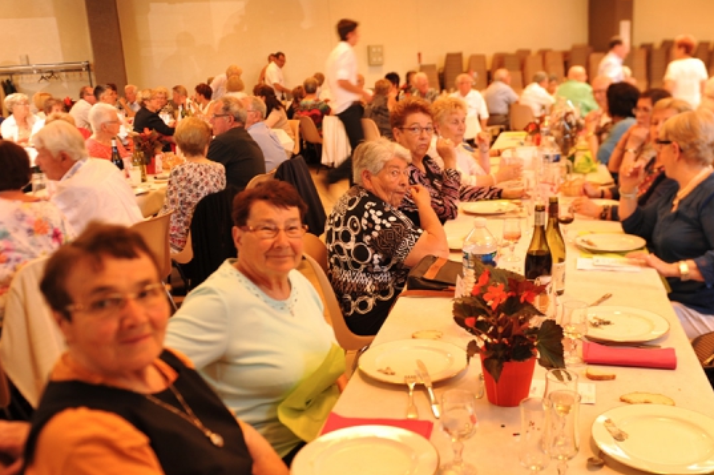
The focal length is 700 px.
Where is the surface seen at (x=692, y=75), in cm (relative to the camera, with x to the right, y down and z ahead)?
(436, -211, 895)

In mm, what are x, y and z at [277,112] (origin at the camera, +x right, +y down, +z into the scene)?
(-959, -1510, 8650)

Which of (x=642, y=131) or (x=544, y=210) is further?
(x=642, y=131)

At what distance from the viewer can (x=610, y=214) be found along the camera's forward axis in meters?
3.74

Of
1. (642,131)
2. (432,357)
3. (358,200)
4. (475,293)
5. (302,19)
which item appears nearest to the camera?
(475,293)

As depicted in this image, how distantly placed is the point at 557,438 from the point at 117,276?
34.0 inches

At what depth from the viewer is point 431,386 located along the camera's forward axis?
175 centimetres

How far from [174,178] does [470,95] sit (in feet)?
20.1

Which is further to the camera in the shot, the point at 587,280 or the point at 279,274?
the point at 587,280

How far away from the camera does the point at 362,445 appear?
4.85 feet

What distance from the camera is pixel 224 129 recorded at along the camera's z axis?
18.7 ft

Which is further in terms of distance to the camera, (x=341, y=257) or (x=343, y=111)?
(x=343, y=111)

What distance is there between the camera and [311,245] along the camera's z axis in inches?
120

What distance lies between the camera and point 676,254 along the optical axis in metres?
3.00

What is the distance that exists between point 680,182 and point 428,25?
470 inches

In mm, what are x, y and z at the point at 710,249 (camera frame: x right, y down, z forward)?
(1479, 49, 2839)

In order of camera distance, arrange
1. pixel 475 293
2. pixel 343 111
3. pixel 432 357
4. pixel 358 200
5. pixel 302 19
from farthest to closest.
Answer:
pixel 302 19
pixel 343 111
pixel 358 200
pixel 432 357
pixel 475 293

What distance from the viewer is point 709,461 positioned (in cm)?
135

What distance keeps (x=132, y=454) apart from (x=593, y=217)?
3131mm

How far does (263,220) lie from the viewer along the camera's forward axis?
202 centimetres

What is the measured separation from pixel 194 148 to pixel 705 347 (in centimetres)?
325

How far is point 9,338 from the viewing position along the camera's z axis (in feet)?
9.31

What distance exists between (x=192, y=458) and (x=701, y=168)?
259 centimetres
